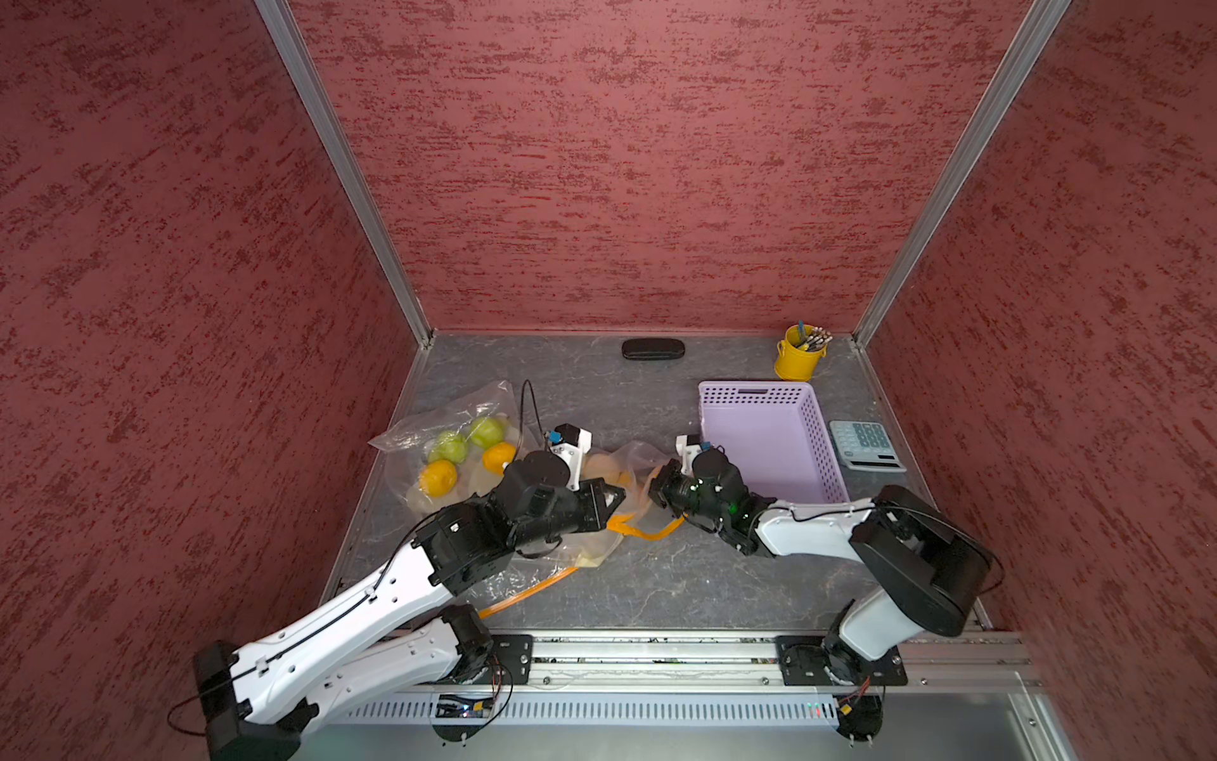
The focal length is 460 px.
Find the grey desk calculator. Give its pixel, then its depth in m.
(862, 446), 1.000 m
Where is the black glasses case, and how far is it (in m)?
(639, 347), 1.185 m
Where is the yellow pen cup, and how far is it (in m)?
(797, 356), 1.075 m
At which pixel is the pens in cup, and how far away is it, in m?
(811, 338), 0.997 m
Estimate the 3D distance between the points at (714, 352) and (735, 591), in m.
0.587
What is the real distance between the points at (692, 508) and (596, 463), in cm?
25.1
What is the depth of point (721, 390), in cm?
103.6
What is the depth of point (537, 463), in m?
0.521
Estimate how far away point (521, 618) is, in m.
0.798
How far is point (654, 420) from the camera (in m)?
1.060
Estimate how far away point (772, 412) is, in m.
1.072
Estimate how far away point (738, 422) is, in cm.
106.0
